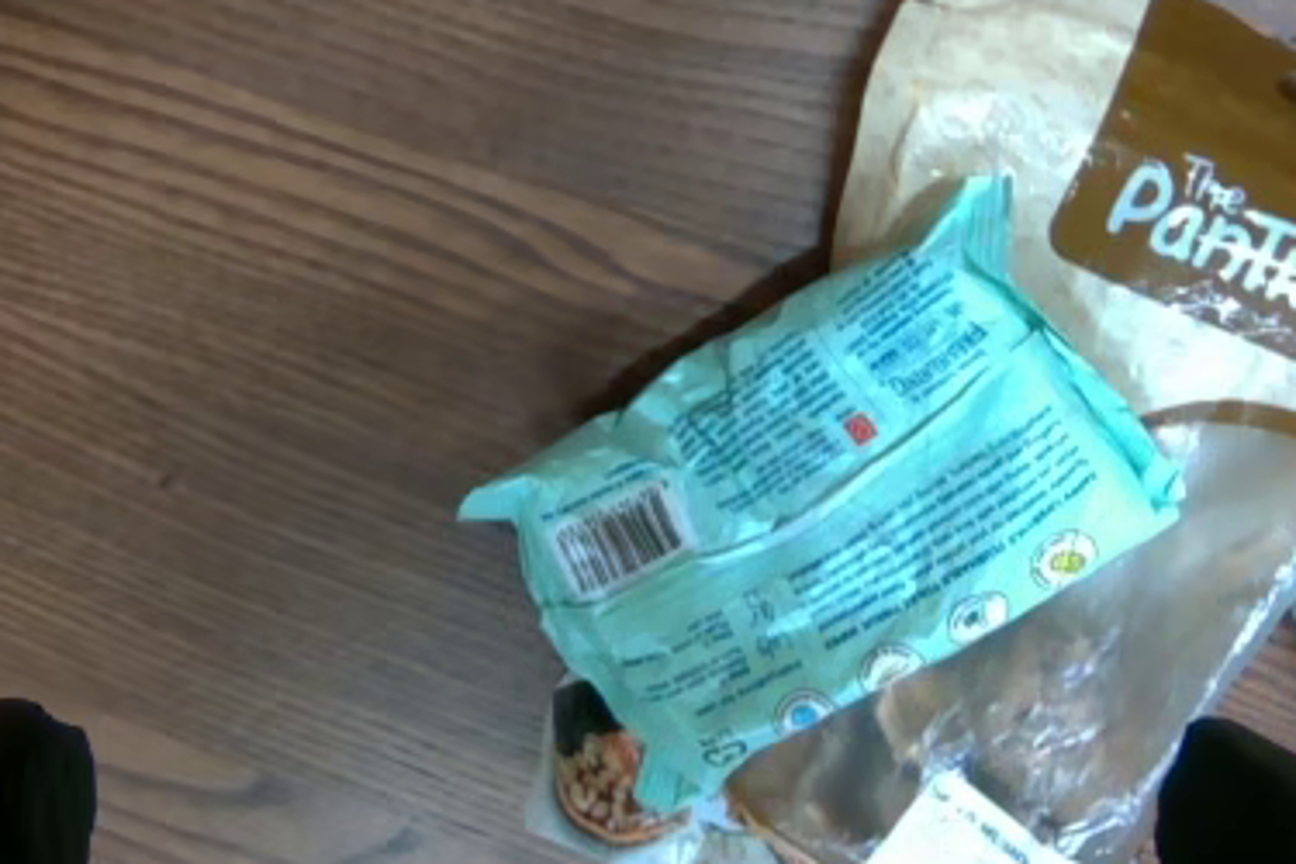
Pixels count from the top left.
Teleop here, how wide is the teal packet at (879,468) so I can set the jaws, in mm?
~74 mm
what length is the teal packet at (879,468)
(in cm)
~11.5 cm
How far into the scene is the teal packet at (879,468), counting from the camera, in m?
~0.214 m
